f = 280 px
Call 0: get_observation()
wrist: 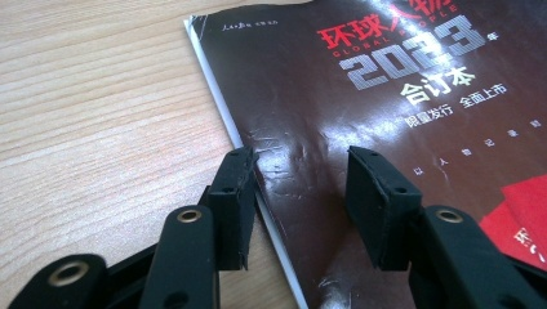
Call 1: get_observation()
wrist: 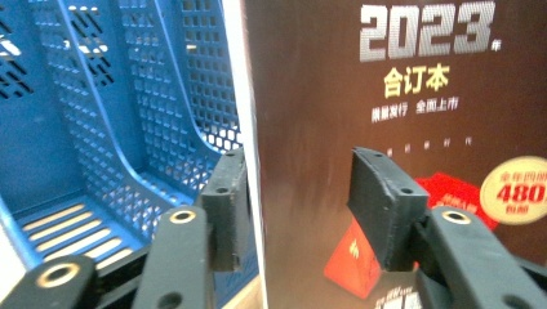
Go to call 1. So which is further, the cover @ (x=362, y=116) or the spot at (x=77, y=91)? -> For the cover @ (x=362, y=116) versus the spot at (x=77, y=91), the deeper object is the spot at (x=77, y=91).
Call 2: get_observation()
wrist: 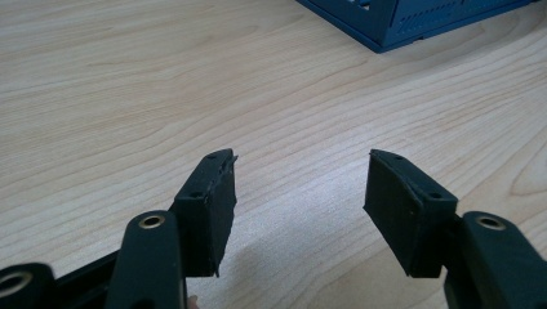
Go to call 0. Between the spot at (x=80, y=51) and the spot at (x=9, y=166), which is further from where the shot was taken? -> In terms of distance to the camera, between the spot at (x=9, y=166) and the spot at (x=80, y=51) the larger belongs to the spot at (x=80, y=51).
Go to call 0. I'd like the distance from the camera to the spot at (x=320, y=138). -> The spot at (x=320, y=138) has a depth from the camera of 11.4 centimeters.
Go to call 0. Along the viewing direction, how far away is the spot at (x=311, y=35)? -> Seen from the camera, the spot at (x=311, y=35) lies at a depth of 15.9 centimeters.
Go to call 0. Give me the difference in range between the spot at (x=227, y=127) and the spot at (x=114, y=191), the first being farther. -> The depth of the spot at (x=227, y=127) exceeds that of the spot at (x=114, y=191) by 2.0 centimeters.
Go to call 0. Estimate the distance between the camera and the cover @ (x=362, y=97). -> Looking through the camera, the cover @ (x=362, y=97) is about 13.5 centimeters away.
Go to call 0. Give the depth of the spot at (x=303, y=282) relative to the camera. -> The depth at the spot at (x=303, y=282) is 9.6 centimeters.
